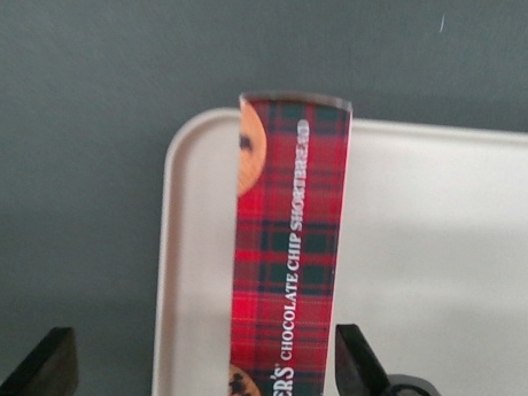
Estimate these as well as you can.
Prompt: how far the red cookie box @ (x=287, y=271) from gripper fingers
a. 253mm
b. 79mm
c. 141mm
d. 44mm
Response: d.

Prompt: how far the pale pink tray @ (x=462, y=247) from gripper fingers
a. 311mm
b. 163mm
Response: b.

